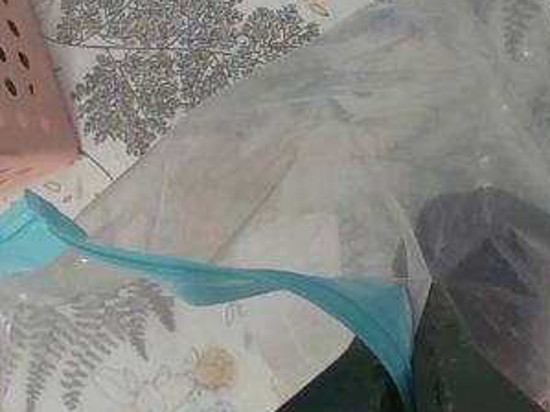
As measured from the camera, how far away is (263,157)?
33.8 cm

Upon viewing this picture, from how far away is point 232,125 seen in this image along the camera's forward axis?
0.338 meters

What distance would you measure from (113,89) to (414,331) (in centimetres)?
28.6

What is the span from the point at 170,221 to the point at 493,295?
13.8cm

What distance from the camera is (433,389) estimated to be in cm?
9.2

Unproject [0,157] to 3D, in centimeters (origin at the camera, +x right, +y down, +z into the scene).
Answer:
(-10.1, -1.8, 32.2)

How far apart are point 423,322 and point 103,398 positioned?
29.2cm

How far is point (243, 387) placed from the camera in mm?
361

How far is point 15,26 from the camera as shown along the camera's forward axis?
36.9 centimetres

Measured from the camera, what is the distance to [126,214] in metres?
0.351

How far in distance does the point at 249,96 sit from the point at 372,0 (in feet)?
0.215

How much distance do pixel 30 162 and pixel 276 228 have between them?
10.5 cm

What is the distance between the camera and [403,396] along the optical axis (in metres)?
0.096

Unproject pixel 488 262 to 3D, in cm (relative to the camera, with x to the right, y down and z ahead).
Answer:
(8.8, 2.3, 31.9)

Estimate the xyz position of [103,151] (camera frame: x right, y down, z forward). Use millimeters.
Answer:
(-75, -24, 379)

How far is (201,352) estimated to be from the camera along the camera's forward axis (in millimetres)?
367

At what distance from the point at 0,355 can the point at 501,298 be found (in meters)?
0.236

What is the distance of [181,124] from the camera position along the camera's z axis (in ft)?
1.117
